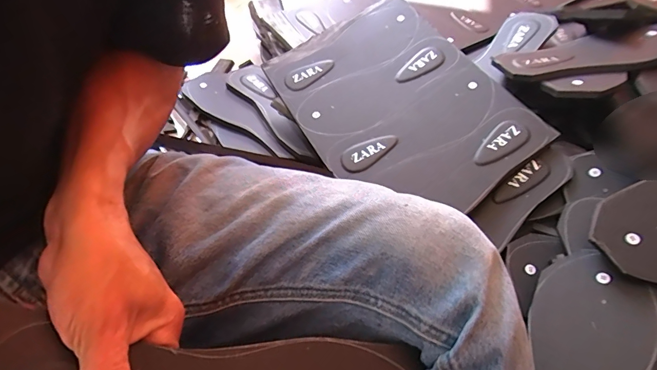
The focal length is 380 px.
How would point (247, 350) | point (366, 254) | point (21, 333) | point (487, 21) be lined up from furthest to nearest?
point (487, 21) → point (366, 254) → point (247, 350) → point (21, 333)

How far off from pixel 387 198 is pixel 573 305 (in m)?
0.254

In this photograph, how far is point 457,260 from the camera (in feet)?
0.834

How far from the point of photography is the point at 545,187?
444 mm

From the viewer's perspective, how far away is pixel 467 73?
525 millimetres

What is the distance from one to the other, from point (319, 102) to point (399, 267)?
343 millimetres

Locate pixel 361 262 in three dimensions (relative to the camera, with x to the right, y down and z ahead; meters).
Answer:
(0.023, 0.053, 0.264)

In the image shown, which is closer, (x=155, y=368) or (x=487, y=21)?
(x=155, y=368)

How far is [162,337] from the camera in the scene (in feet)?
0.750

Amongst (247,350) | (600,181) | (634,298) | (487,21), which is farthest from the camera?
(487,21)

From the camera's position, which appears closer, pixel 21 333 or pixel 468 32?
pixel 21 333

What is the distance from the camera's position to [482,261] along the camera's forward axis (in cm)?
25.4

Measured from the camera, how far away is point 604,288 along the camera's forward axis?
373mm

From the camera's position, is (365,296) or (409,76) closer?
(365,296)

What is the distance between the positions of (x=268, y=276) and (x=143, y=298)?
94mm

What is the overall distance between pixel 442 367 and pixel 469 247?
79 mm

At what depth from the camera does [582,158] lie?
44.6cm

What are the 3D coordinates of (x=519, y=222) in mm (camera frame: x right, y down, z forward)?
(226, 44, 445)

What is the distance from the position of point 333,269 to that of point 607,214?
0.303 meters

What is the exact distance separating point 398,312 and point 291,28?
1.796ft

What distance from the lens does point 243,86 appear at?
0.640 metres

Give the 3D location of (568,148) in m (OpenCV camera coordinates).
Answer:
(0.298, -0.045, 0.465)

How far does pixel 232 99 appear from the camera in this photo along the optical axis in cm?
62.8
